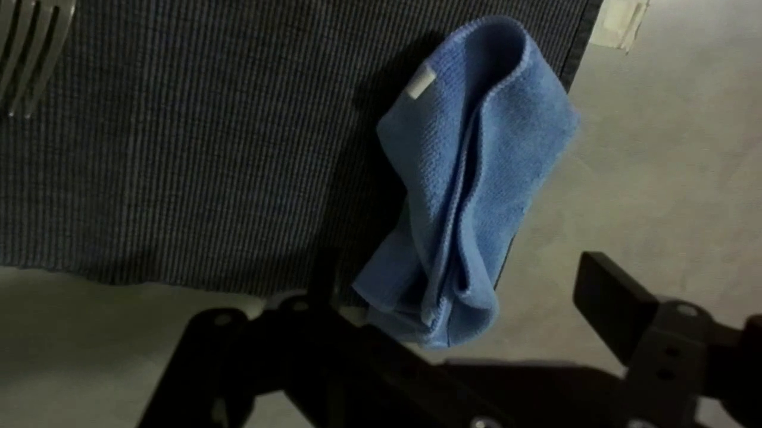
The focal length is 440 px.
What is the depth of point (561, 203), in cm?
27.5
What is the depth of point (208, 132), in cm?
20.9
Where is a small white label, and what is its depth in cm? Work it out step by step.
Pixel: (421, 81)
Opposite edges: (408, 94), (432, 69)
Apparent size = √((432 - 408)² + (94 - 69)²) = 35 px
Physical size ≈ 1.5 cm
Distance from the camera = focal length × physical size / apparent size = 440 × 1.5 / 35 = 18.9 cm
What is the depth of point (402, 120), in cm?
19.7
